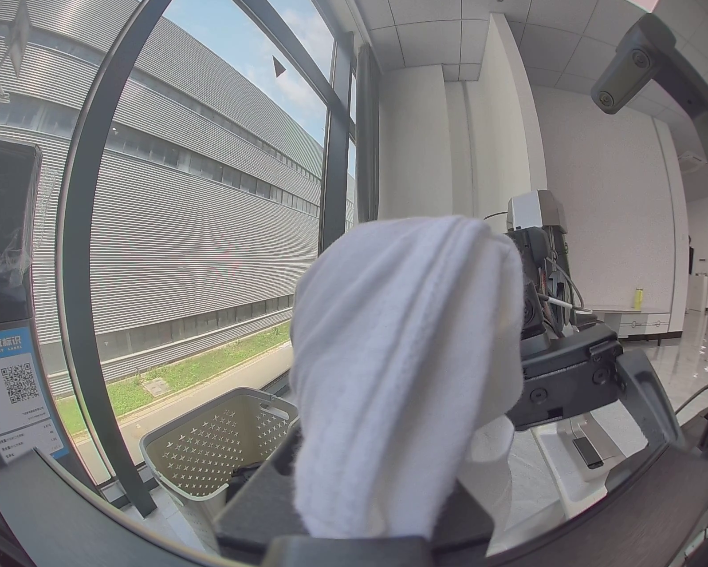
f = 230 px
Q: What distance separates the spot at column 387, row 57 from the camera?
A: 1652 mm
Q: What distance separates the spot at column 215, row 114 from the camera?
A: 665 mm
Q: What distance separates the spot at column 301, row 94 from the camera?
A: 1052 mm
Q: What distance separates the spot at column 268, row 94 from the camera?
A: 857 mm
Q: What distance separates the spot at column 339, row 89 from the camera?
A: 1374 mm
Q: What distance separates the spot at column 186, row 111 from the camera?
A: 565 mm
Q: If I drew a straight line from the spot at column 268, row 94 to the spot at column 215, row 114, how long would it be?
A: 343 mm
